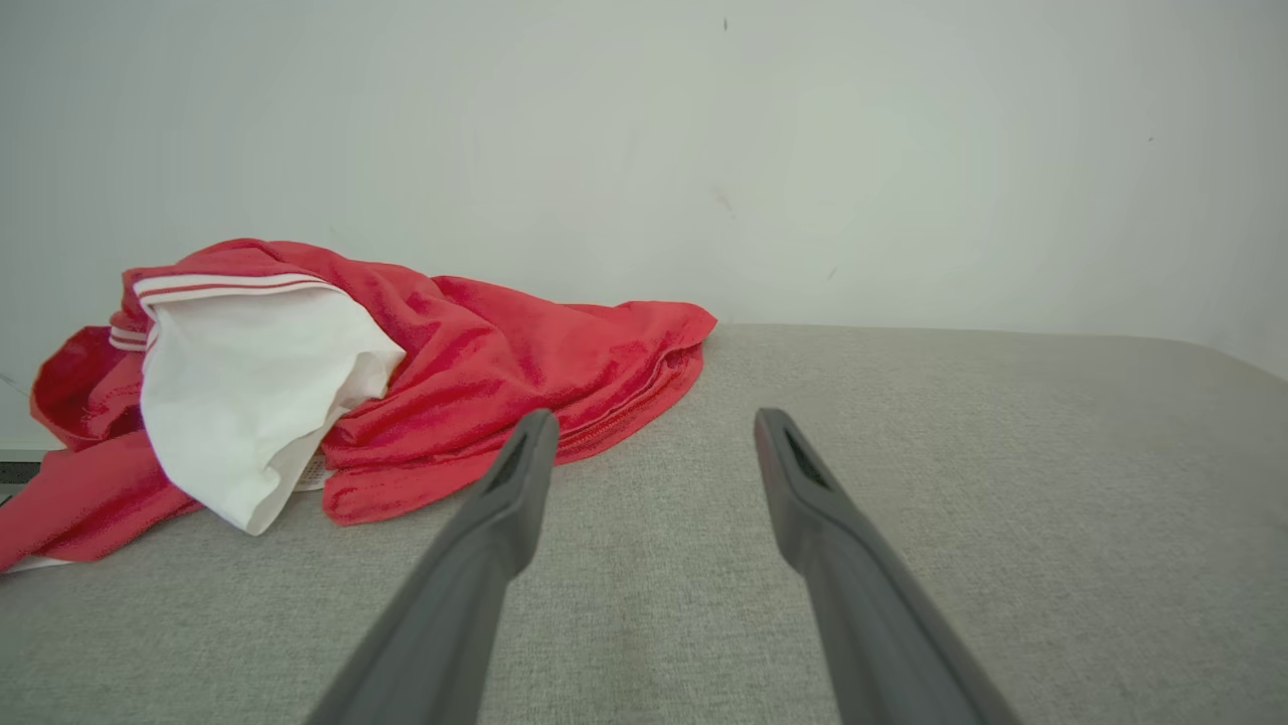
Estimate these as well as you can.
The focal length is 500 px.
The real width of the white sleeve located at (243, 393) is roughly 0.10 m.
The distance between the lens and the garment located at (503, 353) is 0.27 m.
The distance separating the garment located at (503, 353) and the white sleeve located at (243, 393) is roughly 0.12 m.
